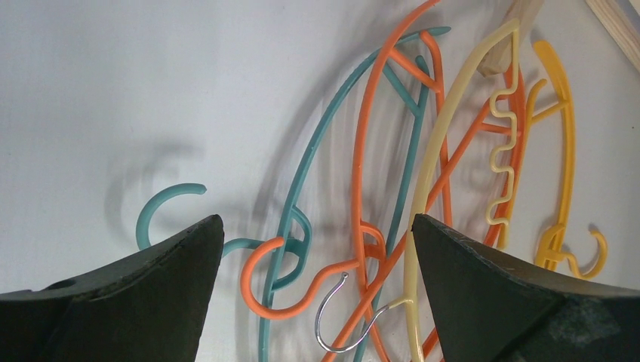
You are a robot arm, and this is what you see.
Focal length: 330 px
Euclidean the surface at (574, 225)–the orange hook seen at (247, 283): 36.8cm
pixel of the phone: can't see any phone
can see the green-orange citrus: no
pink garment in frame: no
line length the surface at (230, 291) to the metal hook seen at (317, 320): 7.5cm
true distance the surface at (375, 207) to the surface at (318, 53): 12.9cm
